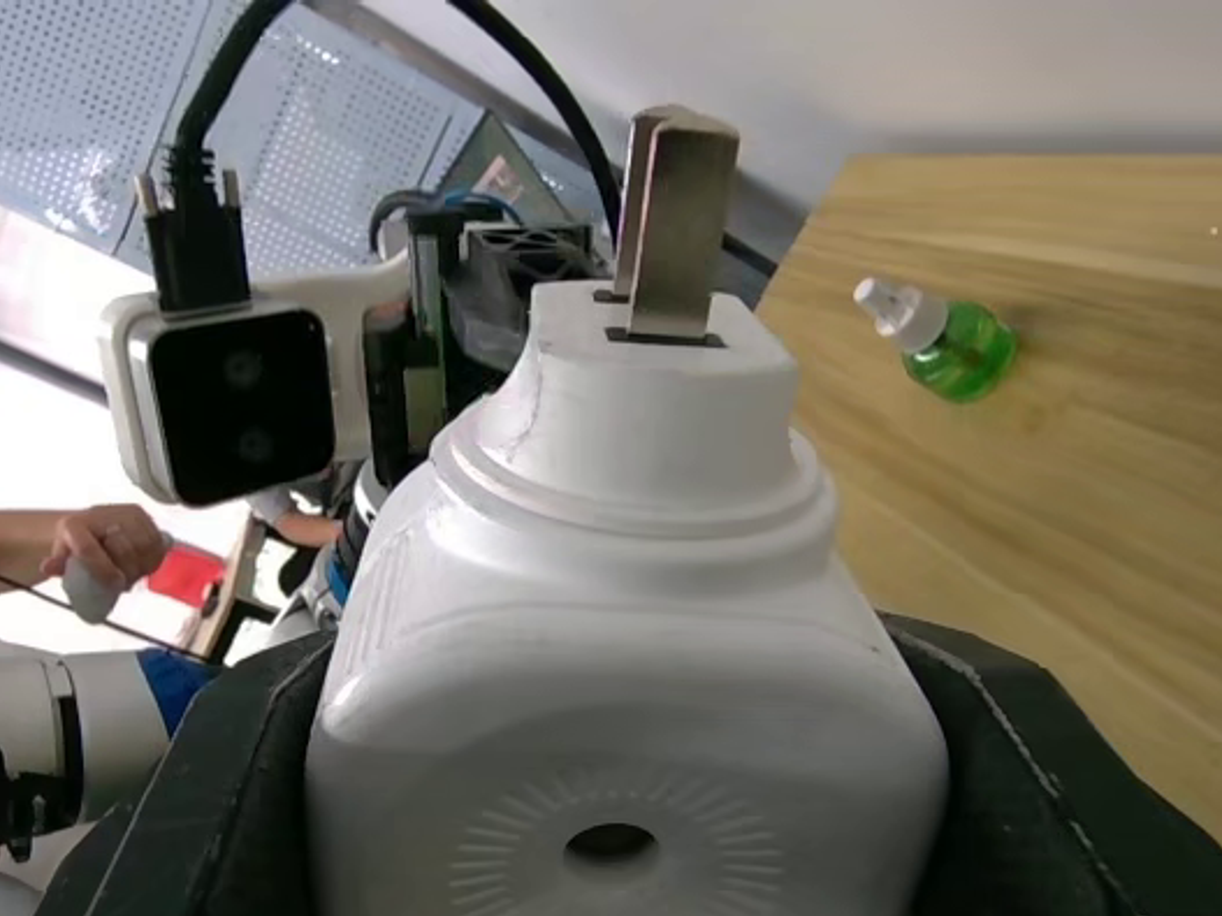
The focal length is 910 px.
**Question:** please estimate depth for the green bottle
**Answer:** 42.8 centimeters

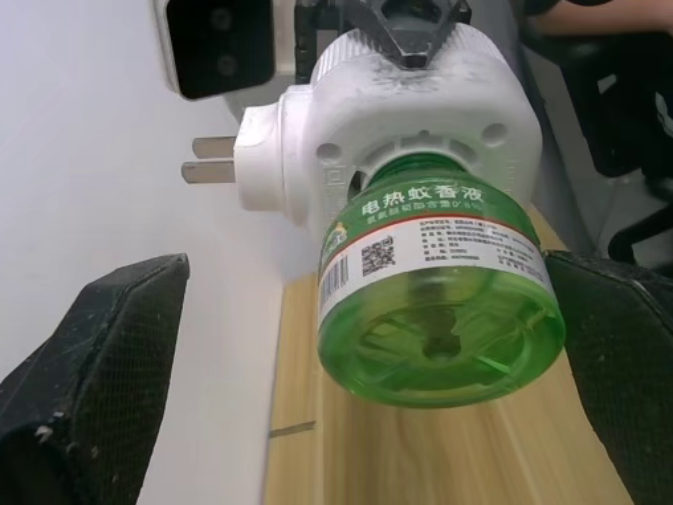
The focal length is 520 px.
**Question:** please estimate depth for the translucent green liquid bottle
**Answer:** 8.4 centimeters

